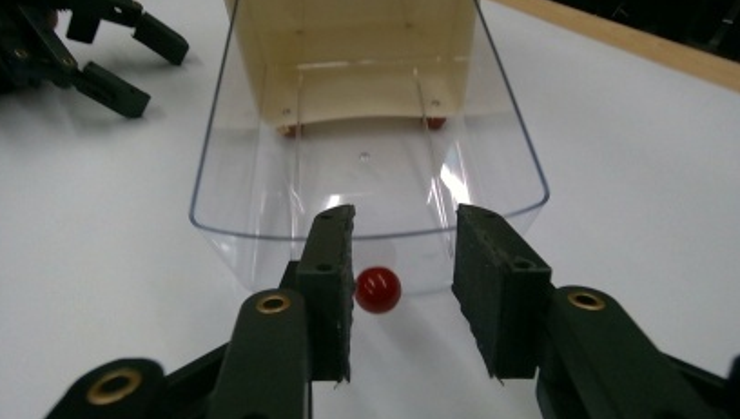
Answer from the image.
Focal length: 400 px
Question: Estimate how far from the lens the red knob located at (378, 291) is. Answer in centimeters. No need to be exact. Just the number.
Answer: 12

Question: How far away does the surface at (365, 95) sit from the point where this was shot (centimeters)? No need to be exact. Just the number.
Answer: 26

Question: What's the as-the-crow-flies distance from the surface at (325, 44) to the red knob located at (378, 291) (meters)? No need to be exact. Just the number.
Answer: 0.22

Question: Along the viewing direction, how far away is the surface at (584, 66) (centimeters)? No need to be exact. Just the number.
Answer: 31

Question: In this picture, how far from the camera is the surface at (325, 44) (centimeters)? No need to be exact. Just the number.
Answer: 28

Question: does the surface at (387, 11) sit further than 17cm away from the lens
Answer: yes

